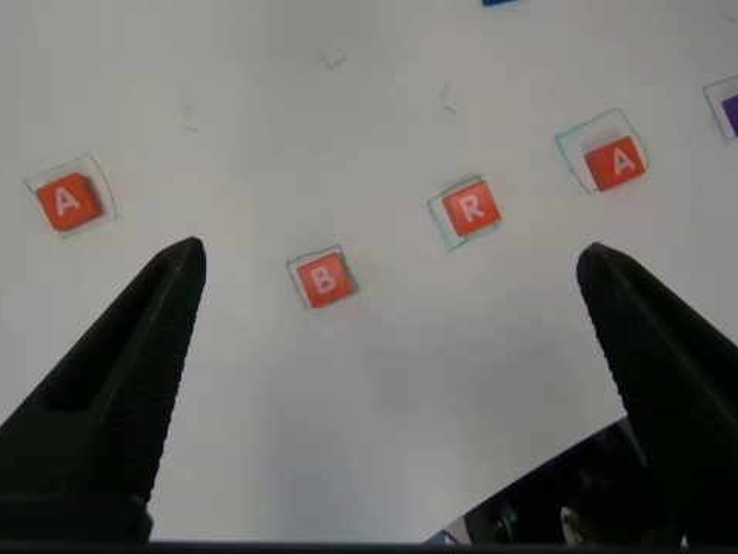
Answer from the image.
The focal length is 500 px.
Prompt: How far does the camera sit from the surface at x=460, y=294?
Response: Roughly 35.9 cm from the viewpoint.

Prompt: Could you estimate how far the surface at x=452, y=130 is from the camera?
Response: Maybe 36.1 cm.

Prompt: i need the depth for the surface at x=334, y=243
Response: I'd estimate 35.1 cm.

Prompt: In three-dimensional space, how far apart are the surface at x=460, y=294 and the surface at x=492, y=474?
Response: Looks like 13.1 cm.

